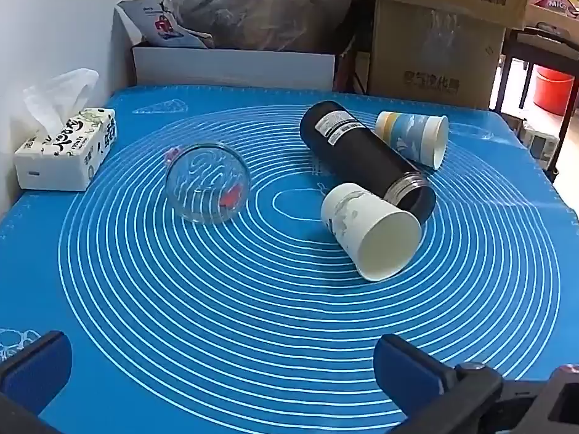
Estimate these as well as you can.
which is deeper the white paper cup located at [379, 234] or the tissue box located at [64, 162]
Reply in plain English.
The tissue box sits farther back.
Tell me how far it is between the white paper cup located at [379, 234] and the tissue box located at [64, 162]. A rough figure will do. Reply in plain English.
Looks like 34 centimetres.
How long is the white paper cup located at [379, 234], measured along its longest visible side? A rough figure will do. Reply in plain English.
9 centimetres.
